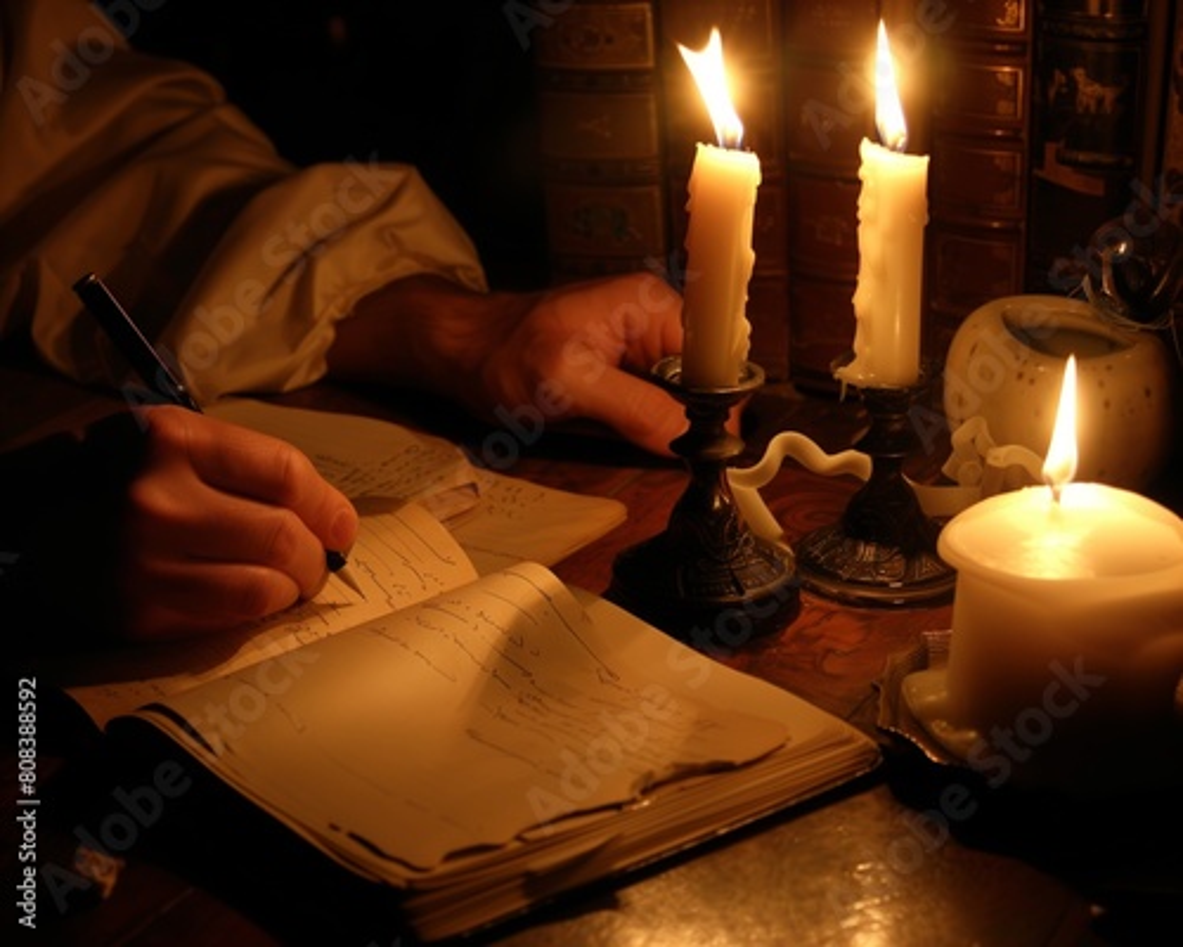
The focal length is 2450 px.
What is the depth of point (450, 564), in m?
0.822
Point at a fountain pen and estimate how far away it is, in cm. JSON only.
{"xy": [162, 372], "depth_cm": 84.1}
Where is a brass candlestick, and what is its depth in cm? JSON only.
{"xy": [708, 538], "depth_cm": 79.2}
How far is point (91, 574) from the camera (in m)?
0.767
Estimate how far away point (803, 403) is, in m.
0.977
